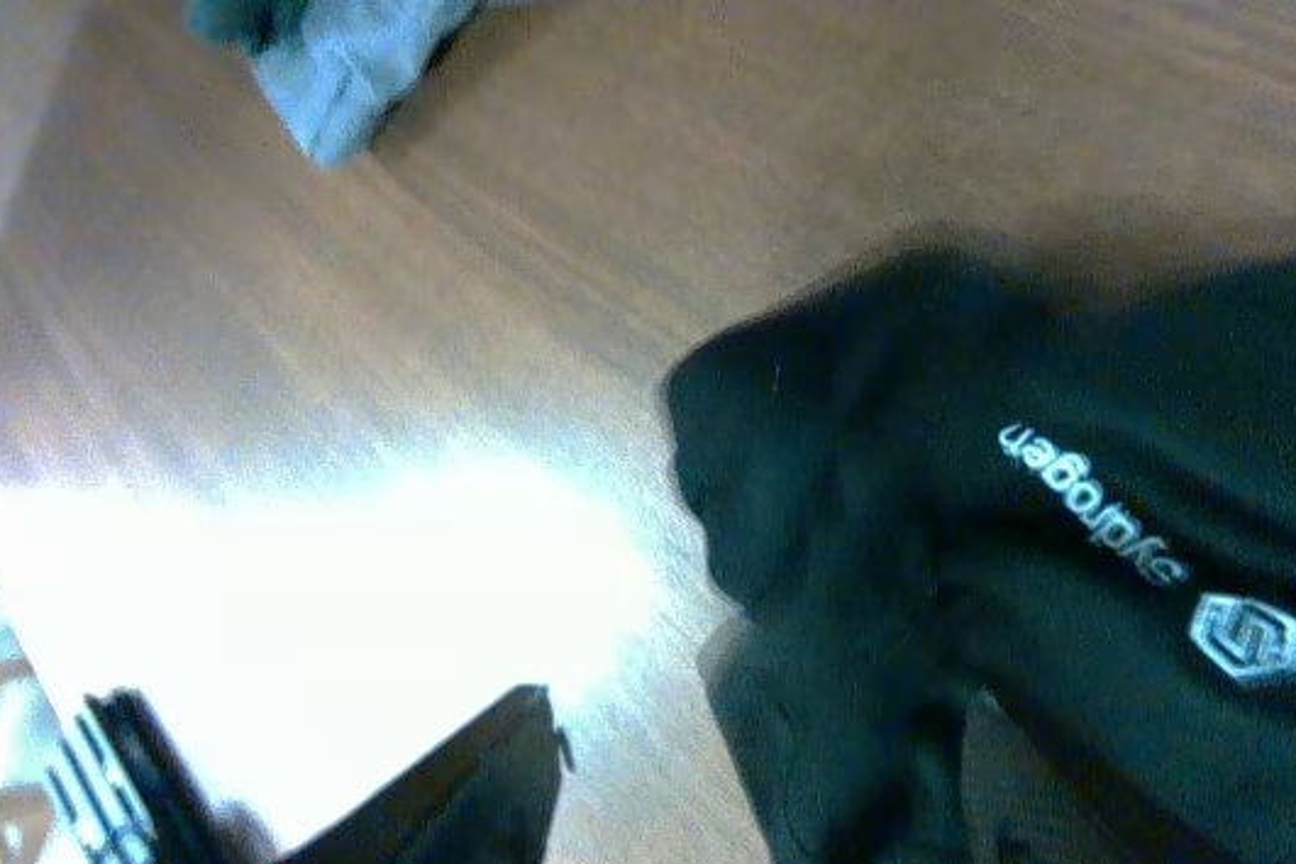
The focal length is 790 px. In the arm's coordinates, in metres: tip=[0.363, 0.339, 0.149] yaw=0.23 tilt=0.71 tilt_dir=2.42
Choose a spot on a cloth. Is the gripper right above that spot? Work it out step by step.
Cloth: pixel (1160, 521)
Spot straight below the gripper: (996, 617)
Error right in the picture ~ 0.044 m
Error up in the picture ~ 0.028 m
Picture right, in the arm's axes = (cos(yaw), sin(yaw)) = (cos(0.23), sin(0.23)) = (0.974, 0.228)
Picture up, in the arm's axes = (-sin(yaw), cos(yaw)) = (-0.228, 0.974)
Move = error right * picture right + error up * picture up = 0.044 * (0.974, 0.228) + 0.028 * (-0.228, 0.974) = (0.036, 0.037) m
Target = tip + move = (0.363, 0.339) + (0.036, 0.037) = (0.399, 0.376) m
Length of the move = sqrt(0.036**2 + 0.037**2) = 0.052 m
Lined up (within 0.02 m)? 0.052 >= 0.02, so no
